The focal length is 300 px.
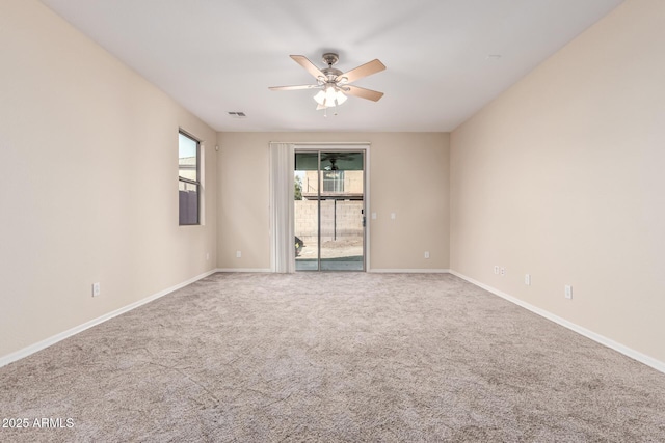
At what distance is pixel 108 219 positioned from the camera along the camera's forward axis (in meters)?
2.99

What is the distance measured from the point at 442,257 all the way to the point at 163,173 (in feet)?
15.8

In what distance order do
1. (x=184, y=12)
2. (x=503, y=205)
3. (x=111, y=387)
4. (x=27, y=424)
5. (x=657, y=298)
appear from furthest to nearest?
(x=503, y=205) > (x=184, y=12) > (x=657, y=298) > (x=111, y=387) > (x=27, y=424)

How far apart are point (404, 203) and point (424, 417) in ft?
14.9

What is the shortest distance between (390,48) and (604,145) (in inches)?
78.7

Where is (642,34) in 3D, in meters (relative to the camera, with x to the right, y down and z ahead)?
(2.19, -1.32, 2.14)

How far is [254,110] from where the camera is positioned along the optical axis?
4.59 meters

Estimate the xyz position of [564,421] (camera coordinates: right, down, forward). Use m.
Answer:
(1.10, 0.95, 1.44)

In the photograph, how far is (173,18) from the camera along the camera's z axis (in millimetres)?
2463

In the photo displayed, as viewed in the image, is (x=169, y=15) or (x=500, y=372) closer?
(x=500, y=372)

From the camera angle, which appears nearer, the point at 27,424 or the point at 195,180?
the point at 27,424

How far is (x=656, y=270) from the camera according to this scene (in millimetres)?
2045

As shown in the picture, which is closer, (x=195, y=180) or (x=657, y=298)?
(x=657, y=298)

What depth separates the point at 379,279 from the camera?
5.02 m

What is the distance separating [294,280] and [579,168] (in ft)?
12.7

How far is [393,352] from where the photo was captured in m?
2.22

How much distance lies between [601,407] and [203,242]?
203 inches

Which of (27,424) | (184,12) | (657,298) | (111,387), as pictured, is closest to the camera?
(27,424)

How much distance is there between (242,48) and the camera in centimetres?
290

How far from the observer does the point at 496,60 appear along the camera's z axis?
3.11 meters

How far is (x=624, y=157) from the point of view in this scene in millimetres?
2258

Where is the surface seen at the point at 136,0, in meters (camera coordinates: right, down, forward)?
(-1.46, -1.65, 2.26)

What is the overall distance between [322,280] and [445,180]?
3.00 meters
